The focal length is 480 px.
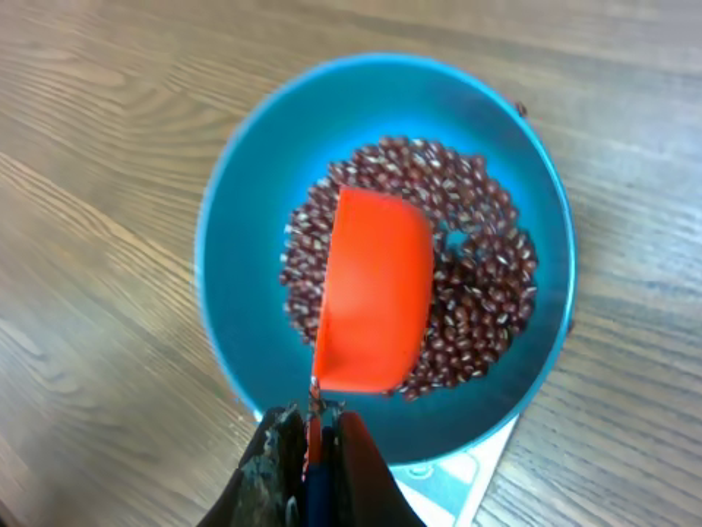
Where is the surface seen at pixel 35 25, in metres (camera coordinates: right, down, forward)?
(-0.328, -0.248, 0.473)

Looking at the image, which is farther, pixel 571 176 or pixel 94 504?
pixel 94 504

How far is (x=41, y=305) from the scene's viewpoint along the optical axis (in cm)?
46.1

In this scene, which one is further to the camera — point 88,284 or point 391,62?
point 88,284

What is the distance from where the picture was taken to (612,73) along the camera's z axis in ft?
0.80

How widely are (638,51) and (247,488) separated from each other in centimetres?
27.2

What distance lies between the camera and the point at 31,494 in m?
0.47

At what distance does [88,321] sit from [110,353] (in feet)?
0.14

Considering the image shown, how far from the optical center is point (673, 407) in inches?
9.15

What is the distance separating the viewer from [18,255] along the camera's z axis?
481 mm

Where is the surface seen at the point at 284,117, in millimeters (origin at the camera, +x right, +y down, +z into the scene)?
(-31, -68, 221)

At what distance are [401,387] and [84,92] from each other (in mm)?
408

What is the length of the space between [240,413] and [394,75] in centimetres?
26.2

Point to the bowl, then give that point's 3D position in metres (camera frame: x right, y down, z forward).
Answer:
[237, 220], at (-0.059, -0.022, 0.243)

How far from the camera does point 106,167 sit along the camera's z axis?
419mm

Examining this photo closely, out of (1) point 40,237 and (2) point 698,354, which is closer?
(2) point 698,354

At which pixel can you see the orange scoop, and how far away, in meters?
[376, 286], 0.123 meters

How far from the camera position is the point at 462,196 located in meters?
0.23

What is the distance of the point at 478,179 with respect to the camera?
0.742 feet
